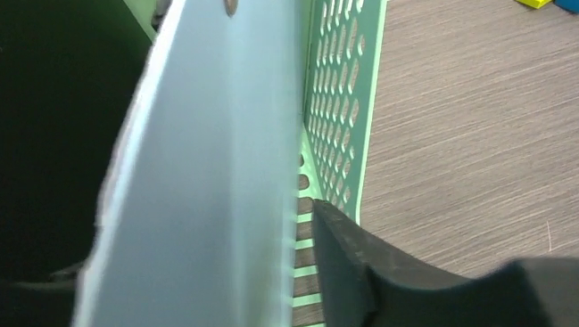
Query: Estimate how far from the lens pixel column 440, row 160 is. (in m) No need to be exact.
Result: 0.39 meters
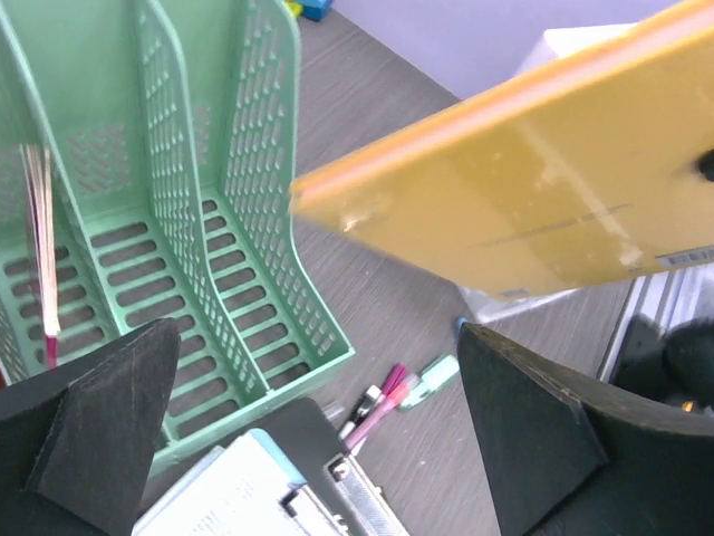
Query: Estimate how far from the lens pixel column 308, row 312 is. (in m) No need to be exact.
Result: 0.46 meters
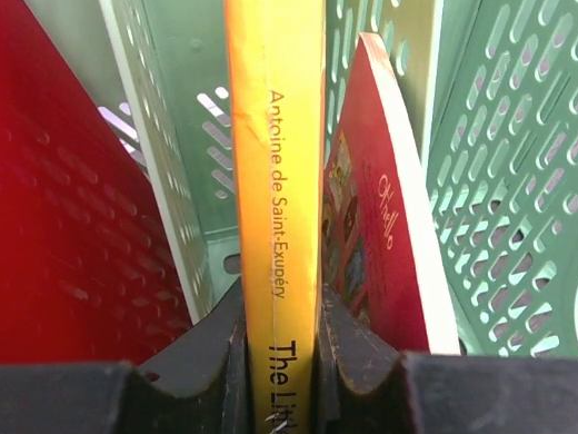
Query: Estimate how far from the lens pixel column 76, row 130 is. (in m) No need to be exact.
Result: 0.23 meters
